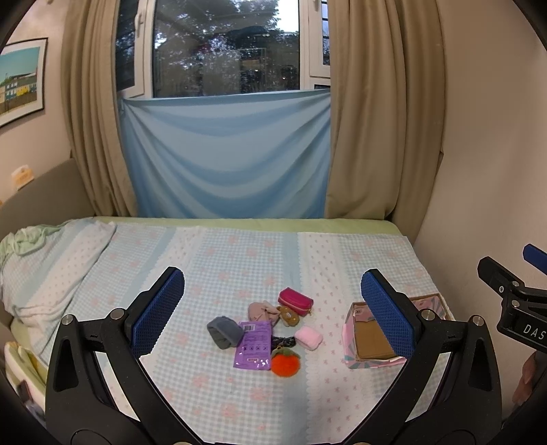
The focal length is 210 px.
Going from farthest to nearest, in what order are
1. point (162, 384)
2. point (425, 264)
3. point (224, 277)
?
point (425, 264) → point (224, 277) → point (162, 384)

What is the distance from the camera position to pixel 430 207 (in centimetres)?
83.9

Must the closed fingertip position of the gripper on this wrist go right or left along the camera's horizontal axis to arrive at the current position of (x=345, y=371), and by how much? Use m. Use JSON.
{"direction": "right", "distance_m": 0.191}

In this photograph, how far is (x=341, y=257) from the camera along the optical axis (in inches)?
32.45

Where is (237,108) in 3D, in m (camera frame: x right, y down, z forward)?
(-0.172, -0.529, 0.885)

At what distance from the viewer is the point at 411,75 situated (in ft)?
1.86

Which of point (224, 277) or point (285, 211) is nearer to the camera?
point (224, 277)

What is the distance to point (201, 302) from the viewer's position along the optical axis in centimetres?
63.2

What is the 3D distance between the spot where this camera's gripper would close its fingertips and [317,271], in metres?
0.67

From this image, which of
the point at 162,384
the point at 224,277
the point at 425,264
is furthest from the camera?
the point at 425,264

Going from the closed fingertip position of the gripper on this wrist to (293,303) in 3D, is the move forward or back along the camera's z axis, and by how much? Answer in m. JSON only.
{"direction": "forward", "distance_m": 0.428}

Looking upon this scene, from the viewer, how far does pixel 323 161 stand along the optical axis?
1012 mm

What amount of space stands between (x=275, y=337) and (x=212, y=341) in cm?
18.1

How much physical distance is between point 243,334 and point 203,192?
2.672ft

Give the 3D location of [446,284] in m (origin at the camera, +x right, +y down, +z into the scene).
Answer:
(0.792, 0.295, 0.683)

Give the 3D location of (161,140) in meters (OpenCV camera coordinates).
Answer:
(-0.589, -0.415, 0.931)

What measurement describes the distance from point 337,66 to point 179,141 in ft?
2.71

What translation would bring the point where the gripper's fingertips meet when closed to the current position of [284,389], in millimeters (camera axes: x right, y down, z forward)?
(28, 383, 263)

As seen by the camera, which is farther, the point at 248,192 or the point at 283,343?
the point at 248,192

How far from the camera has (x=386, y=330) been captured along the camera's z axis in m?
0.08

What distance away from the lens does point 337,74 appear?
664 millimetres

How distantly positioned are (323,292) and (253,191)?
0.64 m

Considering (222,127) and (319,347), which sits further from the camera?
(222,127)

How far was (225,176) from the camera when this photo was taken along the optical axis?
3.453 ft

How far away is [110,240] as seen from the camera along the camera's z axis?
903 millimetres

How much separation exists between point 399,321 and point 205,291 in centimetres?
70.3

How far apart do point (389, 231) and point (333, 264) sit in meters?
0.40
